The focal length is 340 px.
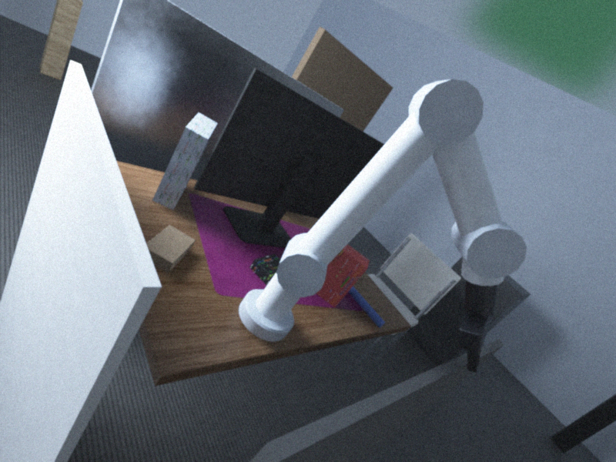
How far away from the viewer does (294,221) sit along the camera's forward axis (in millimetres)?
1306

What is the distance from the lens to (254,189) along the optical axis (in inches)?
38.15

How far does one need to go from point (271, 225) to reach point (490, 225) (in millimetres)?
648

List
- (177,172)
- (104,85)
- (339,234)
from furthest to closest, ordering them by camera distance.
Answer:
(104,85) → (177,172) → (339,234)

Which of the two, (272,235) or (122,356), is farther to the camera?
(272,235)

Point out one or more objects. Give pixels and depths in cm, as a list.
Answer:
- monitor [282,159]: 95.0 cm
- box [169,248]: 73.1 cm

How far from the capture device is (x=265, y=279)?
2.862ft

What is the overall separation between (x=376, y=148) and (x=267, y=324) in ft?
2.27

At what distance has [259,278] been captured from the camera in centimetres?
88.0

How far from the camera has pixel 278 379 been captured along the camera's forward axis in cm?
179.1

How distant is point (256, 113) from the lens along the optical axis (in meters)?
0.82

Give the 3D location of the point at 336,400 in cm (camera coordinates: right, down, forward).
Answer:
(15.7, 94.3, 190.8)

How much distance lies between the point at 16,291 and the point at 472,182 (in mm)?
1101

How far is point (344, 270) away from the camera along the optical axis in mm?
932

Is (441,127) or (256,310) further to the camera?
(256,310)

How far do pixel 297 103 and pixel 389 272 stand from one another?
171.0 centimetres

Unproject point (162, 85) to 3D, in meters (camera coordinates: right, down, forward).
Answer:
(-0.440, -0.442, 1.037)

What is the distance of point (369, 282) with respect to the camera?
124.2cm
